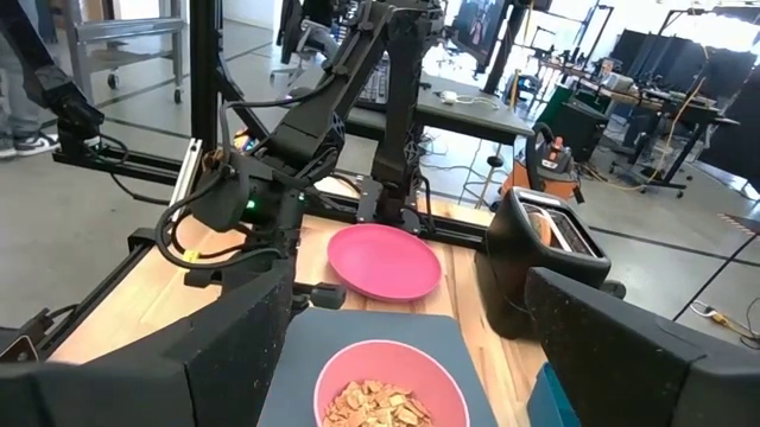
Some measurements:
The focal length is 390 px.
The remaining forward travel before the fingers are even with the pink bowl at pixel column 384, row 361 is 24.6 centimeters.
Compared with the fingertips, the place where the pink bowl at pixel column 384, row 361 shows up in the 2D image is lower.
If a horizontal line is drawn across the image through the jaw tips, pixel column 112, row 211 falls above it.
